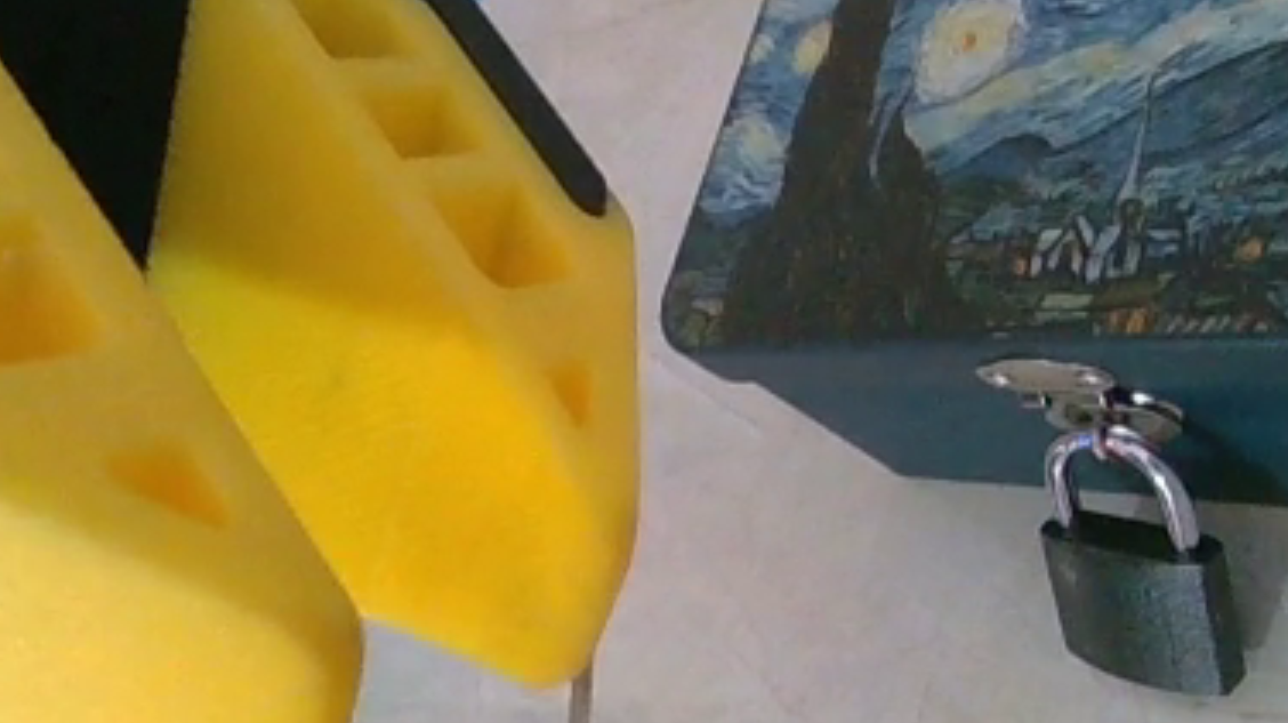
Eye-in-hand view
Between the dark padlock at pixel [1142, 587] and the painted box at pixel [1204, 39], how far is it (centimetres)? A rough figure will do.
about 9 centimetres
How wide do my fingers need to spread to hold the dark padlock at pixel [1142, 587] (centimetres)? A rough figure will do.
about 3 centimetres
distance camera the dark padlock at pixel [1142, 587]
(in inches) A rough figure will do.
about 9 inches
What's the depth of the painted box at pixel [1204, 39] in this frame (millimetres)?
about 200 millimetres
